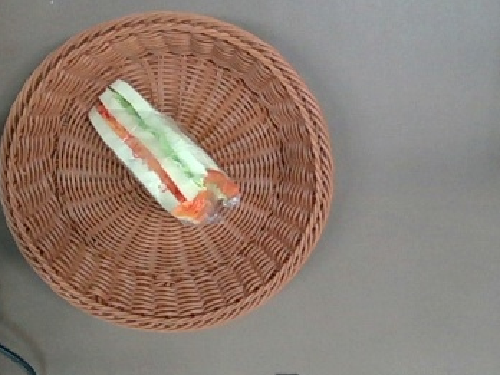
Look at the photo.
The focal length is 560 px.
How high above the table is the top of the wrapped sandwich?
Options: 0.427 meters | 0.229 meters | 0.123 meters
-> 0.123 meters
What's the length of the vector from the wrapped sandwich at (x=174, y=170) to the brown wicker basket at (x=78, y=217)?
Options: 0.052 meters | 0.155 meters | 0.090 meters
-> 0.155 meters
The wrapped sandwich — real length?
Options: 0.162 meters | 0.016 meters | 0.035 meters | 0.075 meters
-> 0.162 meters
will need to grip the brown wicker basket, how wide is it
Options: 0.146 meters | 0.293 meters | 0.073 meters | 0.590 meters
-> 0.293 meters
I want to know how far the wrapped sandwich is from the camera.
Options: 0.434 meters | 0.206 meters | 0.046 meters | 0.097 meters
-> 0.434 meters
